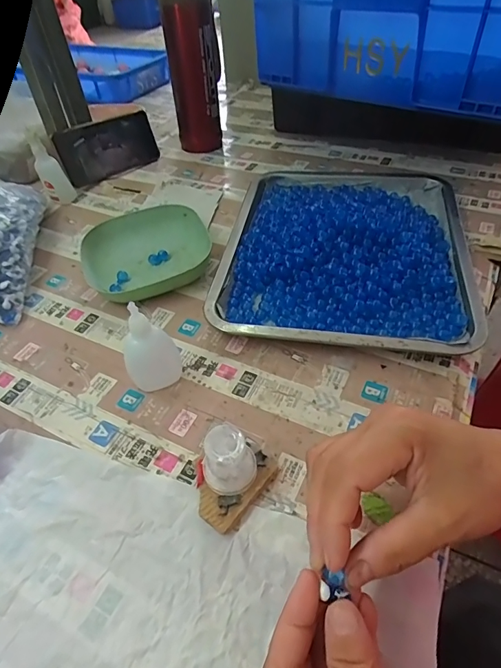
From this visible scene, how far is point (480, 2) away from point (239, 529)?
1.848 ft

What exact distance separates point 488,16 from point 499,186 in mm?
209

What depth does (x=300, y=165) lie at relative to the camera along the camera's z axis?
25.58 inches

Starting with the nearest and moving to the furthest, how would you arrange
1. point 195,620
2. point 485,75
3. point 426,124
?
point 195,620 < point 485,75 < point 426,124

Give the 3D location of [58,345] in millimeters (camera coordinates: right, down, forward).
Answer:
(-195, 12, 418)

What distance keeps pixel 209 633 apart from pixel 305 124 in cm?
73.0

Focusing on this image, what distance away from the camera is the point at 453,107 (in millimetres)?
513

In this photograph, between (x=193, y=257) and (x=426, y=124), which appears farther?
(x=426, y=124)

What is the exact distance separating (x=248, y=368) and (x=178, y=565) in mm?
169

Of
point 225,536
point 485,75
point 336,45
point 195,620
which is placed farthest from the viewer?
point 336,45

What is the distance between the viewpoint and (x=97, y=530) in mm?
290

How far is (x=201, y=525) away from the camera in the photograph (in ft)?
0.95

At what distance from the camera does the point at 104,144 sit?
63.4 cm

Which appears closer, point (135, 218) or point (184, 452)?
point (184, 452)

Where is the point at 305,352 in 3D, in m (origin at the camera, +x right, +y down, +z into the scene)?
(0.052, 0.017, 0.388)

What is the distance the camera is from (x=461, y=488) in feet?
0.66

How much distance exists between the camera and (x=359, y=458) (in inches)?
8.07

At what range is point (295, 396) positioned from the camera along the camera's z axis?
1.170 ft

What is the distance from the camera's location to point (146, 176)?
64.5cm

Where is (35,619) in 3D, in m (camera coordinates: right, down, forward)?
(-0.136, 0.180, 0.258)

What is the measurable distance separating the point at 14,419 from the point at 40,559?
0.13 metres

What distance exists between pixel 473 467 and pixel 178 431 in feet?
0.72

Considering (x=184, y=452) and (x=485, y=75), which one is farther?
(x=485, y=75)
